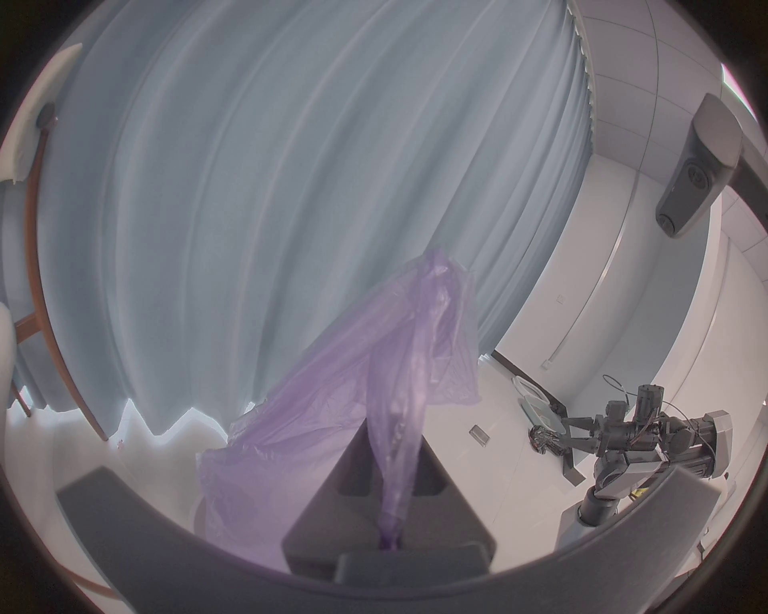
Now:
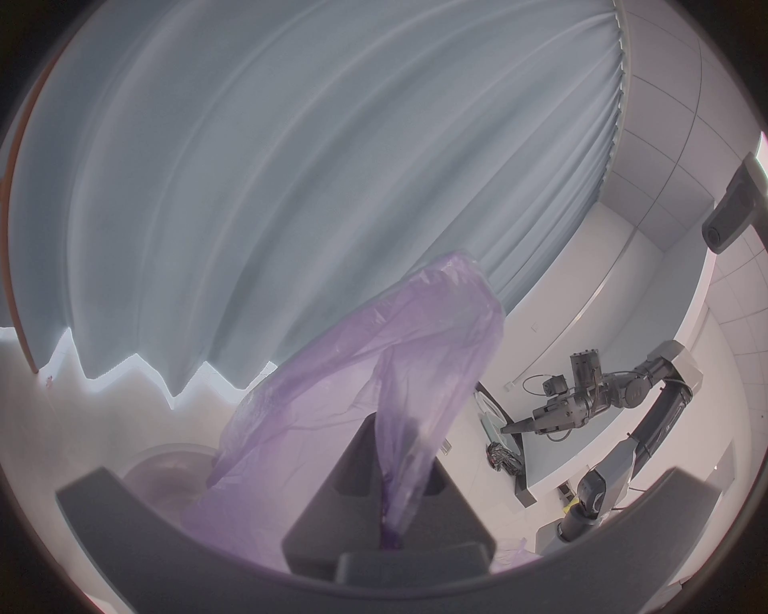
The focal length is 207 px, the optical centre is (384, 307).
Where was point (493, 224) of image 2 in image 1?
[479, 220]
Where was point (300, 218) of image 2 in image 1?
[294, 280]
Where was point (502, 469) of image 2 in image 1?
[547, 451]
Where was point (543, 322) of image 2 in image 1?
[568, 292]
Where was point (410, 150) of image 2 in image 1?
[365, 198]
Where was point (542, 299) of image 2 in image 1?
[562, 269]
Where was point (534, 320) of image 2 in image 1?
[558, 292]
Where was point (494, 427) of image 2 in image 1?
[535, 410]
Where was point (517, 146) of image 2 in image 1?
[477, 143]
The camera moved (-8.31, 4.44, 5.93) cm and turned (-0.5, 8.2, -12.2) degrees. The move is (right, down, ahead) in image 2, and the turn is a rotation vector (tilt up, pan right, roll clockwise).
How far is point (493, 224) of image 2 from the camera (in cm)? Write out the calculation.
Match in image 1: (479, 220)
Lens distortion: too large to triangulate
Estimated depth ≈ 63.5 cm
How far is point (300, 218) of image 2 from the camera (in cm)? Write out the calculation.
Match in image 1: (294, 280)
Lens distortion: too large to triangulate
Estimated depth ≈ 31.4 cm
